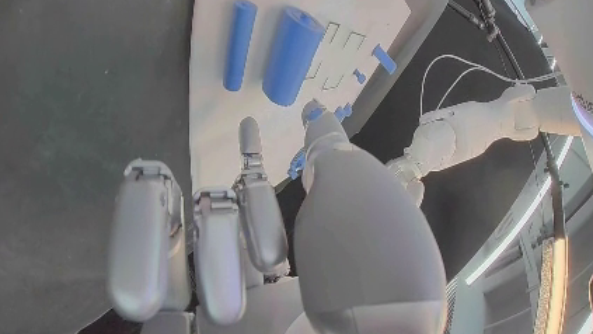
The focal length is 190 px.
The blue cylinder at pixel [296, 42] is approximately 0.031 metres in width.
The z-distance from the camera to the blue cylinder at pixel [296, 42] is 0.119 metres.
